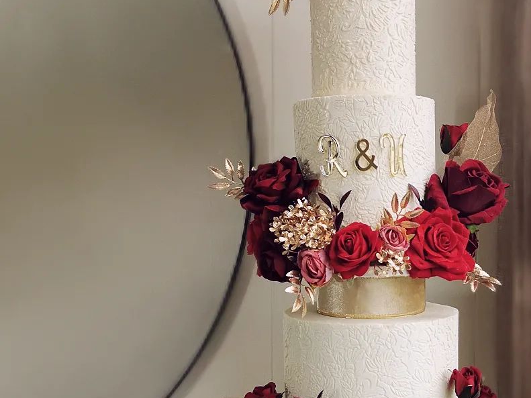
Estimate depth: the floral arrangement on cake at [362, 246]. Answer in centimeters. 94.5 centimeters or so.
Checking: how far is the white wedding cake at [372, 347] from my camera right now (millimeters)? Its depth is about 978 millimeters.
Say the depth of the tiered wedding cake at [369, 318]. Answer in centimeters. About 100.5 centimeters.
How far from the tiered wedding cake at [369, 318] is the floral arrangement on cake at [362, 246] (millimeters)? About 98 millimeters, straight-line.
